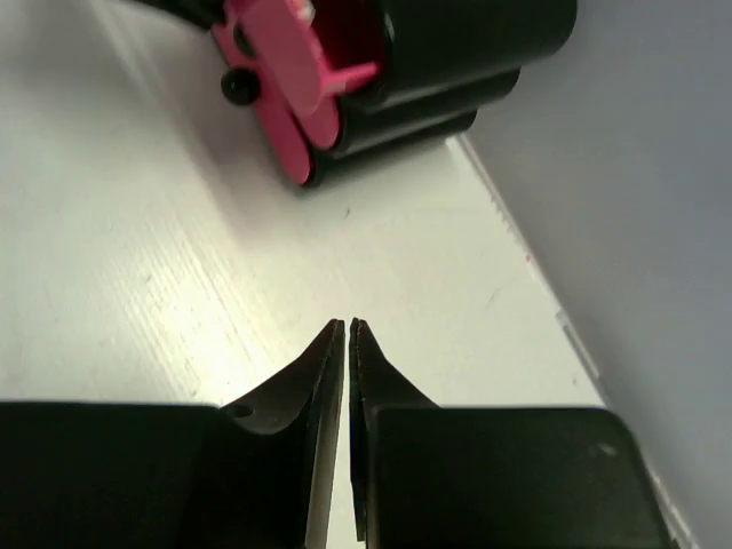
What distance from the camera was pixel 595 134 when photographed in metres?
0.403

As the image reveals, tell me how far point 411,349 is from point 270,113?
23.1 cm

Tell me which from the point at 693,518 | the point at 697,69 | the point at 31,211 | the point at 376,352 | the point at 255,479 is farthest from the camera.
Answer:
the point at 693,518

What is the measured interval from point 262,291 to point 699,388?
424 millimetres

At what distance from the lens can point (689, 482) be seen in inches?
19.23

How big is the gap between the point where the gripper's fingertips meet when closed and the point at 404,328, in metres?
0.258

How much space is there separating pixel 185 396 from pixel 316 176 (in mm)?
191

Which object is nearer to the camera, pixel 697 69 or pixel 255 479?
pixel 255 479

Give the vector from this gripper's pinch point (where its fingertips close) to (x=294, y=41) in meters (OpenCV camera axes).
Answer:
(-0.034, -0.151, 0.100)

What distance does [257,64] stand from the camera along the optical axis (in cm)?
34.5

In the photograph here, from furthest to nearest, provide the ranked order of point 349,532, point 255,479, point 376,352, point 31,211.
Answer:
point 31,211
point 376,352
point 349,532
point 255,479

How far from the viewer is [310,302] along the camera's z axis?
0.371 metres

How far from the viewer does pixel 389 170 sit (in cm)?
44.0

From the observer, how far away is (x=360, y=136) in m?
0.311

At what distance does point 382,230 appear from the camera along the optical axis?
419 mm

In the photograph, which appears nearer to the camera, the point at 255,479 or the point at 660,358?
the point at 255,479

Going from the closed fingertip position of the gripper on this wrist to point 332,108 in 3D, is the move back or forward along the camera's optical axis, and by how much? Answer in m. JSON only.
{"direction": "forward", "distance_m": 0.144}

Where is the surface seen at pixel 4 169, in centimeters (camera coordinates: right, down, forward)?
(-24.7, -7.6, 30.1)

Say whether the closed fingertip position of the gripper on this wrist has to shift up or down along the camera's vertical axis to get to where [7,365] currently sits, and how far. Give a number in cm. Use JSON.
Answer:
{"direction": "down", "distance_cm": 3.6}

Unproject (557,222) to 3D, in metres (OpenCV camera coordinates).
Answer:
(0.204, -0.063, 0.476)

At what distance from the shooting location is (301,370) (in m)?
0.099

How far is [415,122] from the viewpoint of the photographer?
34.0 cm

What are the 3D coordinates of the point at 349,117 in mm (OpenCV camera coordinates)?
(-11, -108, 295)

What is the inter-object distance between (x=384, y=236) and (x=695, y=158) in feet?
0.847

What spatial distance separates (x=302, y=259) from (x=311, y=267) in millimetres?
10

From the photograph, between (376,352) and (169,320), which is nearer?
(376,352)

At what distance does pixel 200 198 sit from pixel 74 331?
0.131 m
